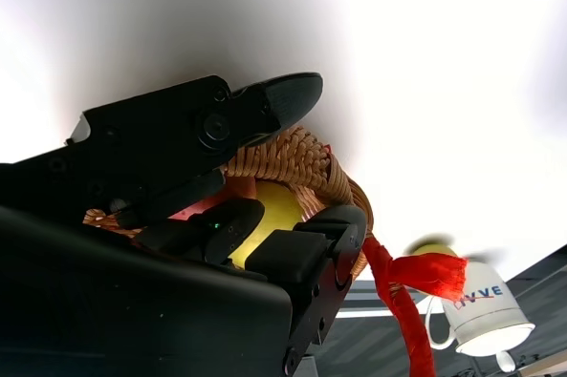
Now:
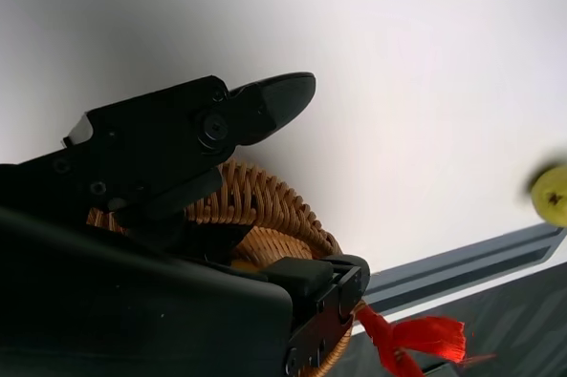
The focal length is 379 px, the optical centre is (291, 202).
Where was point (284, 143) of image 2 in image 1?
hidden
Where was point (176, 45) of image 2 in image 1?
[127, 37]
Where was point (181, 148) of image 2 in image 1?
on the gripper
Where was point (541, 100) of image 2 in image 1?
[440, 191]
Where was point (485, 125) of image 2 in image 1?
[388, 194]
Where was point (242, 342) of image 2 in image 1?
on the gripper
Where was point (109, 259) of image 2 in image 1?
on the gripper
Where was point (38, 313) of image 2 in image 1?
on the gripper
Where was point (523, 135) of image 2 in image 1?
[417, 211]
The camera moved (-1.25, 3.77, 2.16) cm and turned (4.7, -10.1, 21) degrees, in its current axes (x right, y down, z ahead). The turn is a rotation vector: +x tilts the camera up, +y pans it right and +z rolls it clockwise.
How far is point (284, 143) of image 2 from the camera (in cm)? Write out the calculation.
In image 1: hidden, so can't triangulate
Depth ≈ 23.7 cm
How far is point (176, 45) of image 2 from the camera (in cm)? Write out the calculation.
In image 1: (127, 37)
Lens distortion: small
With the camera's turn undone = (127, 37) rotated by (-4.7, 10.1, -21) degrees = (166, 133)
Parallax in y = 133 − 45 = 88 px
Pixels from centre = 133 − 202 = -69 px
Depth = (focal length × move down − pixels from centre × move ahead) ÷ parallax = (379 × 3.77 − (-69) × 2.16) ÷ 88 = (1428.83 − (-149.04)) ÷ 88 = 1577.87 ÷ 88 = 17.9 cm
